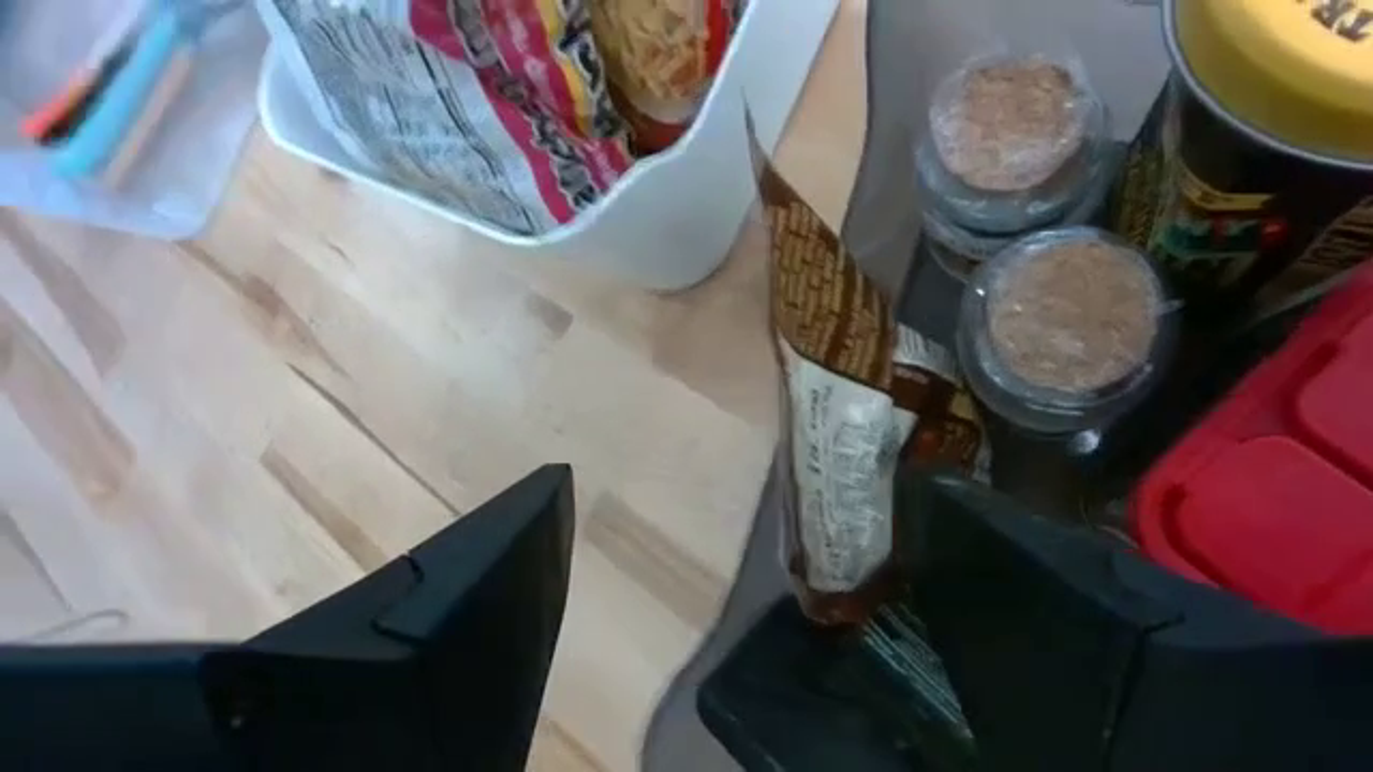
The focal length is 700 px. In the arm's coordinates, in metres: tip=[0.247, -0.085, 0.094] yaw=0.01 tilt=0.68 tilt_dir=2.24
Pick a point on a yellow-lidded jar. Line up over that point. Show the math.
Yellow-lidded jar: pixel (1279, 86)
Going straight down, the gripper lands at: (783, 499)
Offset right in the picture ≈ 0.069 m
Offset up in the picture ≈ 0.049 m
Picture right, in the arm's axes = (cos(yaw), sin(yaw)) = (cos(0.01), sin(0.01)) = (1.000, 0.010)
Picture up, in the arm's axes = (-sin(yaw), cos(yaw)) = (-0.010, 1.000)
Move = offset right × picture right + offset up × picture up = 0.069 × (1.000, 0.010) + 0.049 × (-0.010, 1.000) = (0.069, 0.050) m
New position = tip + move = (0.247, -0.085) + (0.069, 0.050) = (0.316, -0.035) m
Length of the move = √(0.069² + 0.050²) = 0.085 m
Lined up to begin with (within 0.02 m)? 0.085 ≥ 0.02, so no
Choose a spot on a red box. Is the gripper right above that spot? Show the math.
Red box: pixel (1264, 505)
Going straight down, the gripper lands at: (783, 499)
Offset right in the picture ≈ 0.070 m
Offset up in the picture ≈ 0.000 m
Picture right, in the arm's axes = (cos(yaw), sin(yaw)) = (cos(0.01), sin(0.01)) = (1.000, 0.010)
Picture up, in the arm's axes = (-sin(yaw), cos(yaw)) = (-0.010, 1.000)
Move = offset right × picture right + offset up × picture up = 0.070 × (1.000, 0.010) + 0.000 × (-0.010, 1.000) = (0.070, 0.001) m
New position = tip + move = (0.247, -0.085) + (0.070, 0.001) = (0.317, -0.084) m
Length of the move = √(0.070² + 0.001²) = 0.070 m
Lined up (within 0.02 m)? 0.070 ≥ 0.02, so no
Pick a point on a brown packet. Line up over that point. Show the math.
Brown packet: pixel (835, 408)
Going straight down, the gripper lands at: (783, 499)
Offset right in the picture ≈ 0.011 m
Offset up in the picture ≈ 0.016 m
Picture right, in the arm's axes = (cos(yaw), sin(yaw)) = (cos(0.01), sin(0.01)) = (1.000, 0.010)
Picture up, in the arm's axes = (-sin(yaw), cos(yaw)) = (-0.010, 1.000)
Move = offset right × picture right + offset up × picture up = 0.011 × (1.000, 0.010) + 0.016 × (-0.010, 1.000) = (0.011, 0.016) m
New position = tip + move = (0.247, -0.085) + (0.011, 0.016) = (0.258, -0.069) m
Length of the move = √(0.011² + 0.016²) = 0.019 m
Lined up to begin with (within 0.02 m)? 0.019 < 0.02, so yes
